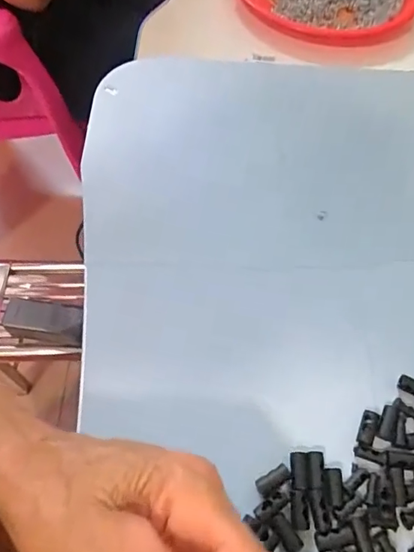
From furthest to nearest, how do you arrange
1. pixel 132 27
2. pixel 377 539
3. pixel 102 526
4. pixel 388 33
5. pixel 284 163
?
1. pixel 132 27
2. pixel 388 33
3. pixel 284 163
4. pixel 377 539
5. pixel 102 526

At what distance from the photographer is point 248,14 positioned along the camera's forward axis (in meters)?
0.571

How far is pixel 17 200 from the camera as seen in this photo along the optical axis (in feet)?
4.113

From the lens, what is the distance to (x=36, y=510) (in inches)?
6.72

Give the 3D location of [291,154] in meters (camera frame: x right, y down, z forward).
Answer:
(0.081, -0.116, 0.439)

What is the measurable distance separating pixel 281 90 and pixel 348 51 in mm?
222

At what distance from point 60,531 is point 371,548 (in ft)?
0.512

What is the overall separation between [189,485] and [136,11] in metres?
0.804

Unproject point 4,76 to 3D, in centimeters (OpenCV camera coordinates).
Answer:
(-30.4, -30.1, 70.6)

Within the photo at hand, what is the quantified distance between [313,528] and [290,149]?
0.316 m

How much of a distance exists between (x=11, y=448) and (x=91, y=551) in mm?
61

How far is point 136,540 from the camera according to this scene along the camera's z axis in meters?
0.162

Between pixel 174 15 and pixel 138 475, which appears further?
pixel 174 15

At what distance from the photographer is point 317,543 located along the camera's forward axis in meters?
0.234

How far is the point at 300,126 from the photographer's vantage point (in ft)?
1.349

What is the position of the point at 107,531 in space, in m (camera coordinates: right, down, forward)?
(-0.033, 0.085, 0.162)

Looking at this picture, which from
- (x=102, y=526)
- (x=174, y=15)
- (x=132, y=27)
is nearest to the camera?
(x=102, y=526)

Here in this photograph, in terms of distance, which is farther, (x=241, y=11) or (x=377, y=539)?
(x=241, y=11)

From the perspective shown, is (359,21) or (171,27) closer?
(359,21)

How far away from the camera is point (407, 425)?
0.261m

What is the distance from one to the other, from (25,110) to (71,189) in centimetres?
49.0

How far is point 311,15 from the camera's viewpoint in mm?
548

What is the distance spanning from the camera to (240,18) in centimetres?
58.9
